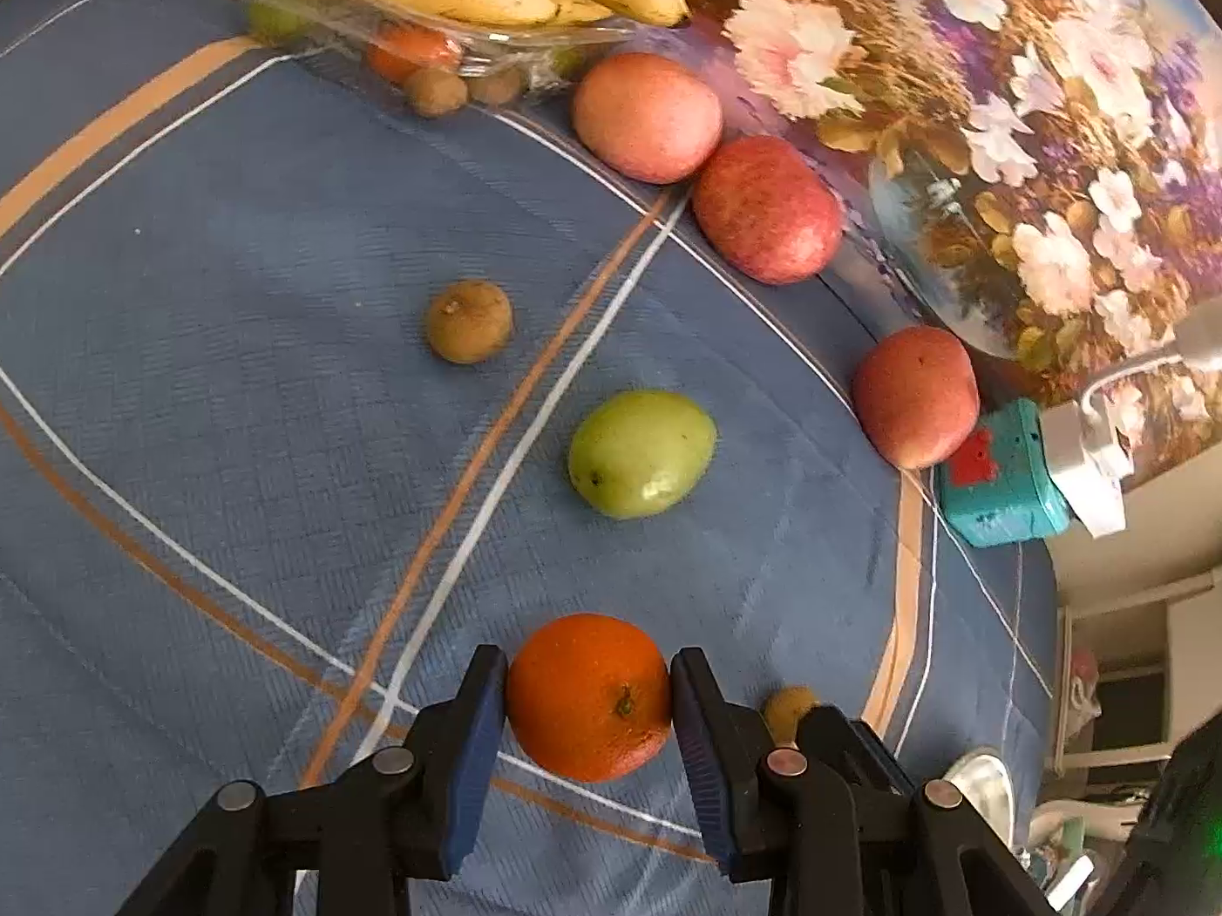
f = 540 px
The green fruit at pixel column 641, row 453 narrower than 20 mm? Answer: no
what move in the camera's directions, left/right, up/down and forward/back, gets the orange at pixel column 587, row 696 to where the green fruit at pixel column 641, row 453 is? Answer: 16 mm to the right, 54 mm up, 44 mm forward
